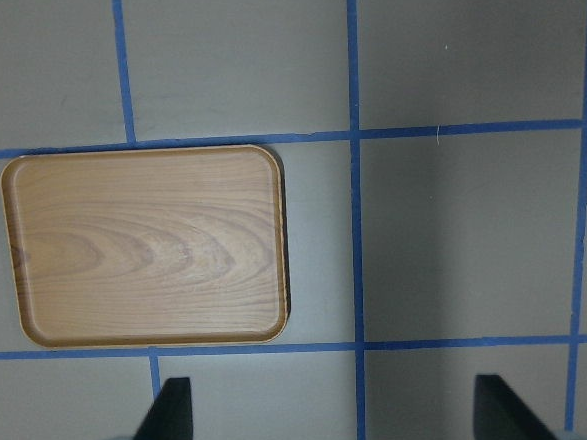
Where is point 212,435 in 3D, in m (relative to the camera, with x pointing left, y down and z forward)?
(0.098, 0.261, 0.560)

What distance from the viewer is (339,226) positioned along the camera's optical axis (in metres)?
0.511

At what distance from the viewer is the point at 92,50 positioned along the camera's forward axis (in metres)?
0.490

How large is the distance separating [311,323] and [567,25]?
414 mm

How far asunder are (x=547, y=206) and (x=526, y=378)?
20.0 cm

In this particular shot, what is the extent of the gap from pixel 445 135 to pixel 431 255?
0.131 m

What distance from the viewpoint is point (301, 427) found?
1.816 feet

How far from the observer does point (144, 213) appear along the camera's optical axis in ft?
1.694

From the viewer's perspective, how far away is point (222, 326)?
1.752ft

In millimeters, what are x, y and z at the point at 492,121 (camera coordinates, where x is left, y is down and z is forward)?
(-209, -104, 485)

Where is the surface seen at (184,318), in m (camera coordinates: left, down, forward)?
(0.126, 0.114, 0.535)

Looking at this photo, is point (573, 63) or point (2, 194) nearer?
point (573, 63)

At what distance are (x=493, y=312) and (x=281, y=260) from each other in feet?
0.806

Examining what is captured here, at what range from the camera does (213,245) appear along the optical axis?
519 millimetres

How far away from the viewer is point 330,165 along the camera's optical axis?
50.0 cm

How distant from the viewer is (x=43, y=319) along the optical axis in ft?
1.778

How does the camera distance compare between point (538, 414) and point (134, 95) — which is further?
point (538, 414)

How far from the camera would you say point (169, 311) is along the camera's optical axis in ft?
1.752

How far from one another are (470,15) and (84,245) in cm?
48.3

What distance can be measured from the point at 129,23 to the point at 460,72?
34.9 centimetres
